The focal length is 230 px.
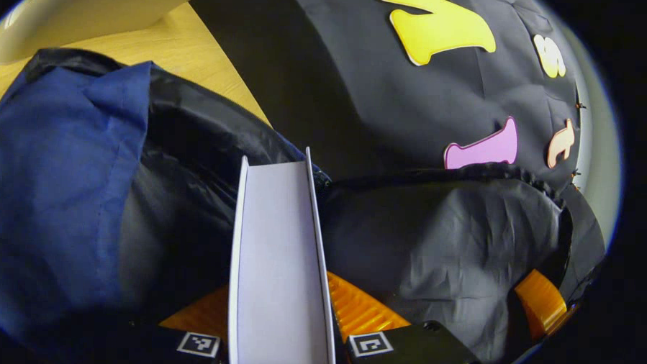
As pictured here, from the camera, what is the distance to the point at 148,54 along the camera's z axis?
0.150 m

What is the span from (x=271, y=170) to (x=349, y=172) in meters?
0.417

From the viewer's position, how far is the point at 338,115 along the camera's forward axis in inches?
17.66

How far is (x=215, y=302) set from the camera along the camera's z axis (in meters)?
0.090

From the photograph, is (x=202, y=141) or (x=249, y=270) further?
(x=202, y=141)

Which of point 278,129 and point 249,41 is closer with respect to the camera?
point 249,41

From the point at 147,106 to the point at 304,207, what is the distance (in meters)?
0.113

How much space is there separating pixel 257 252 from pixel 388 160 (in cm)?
45.7

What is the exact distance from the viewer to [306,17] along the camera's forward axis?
1.048 ft

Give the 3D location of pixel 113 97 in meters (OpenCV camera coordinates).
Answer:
(-0.109, -0.053, 0.074)

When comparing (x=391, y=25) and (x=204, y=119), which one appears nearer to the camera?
(x=204, y=119)

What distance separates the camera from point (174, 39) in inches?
7.62

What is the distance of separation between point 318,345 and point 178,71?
316 millimetres

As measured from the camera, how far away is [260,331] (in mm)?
73

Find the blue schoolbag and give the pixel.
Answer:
(45,188)

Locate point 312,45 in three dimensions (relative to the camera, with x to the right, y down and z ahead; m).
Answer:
(-0.009, -0.291, 0.359)

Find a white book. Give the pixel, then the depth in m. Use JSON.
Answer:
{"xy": [277, 296], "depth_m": 0.088}

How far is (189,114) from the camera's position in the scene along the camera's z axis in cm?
11.3

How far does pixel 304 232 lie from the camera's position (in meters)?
0.114
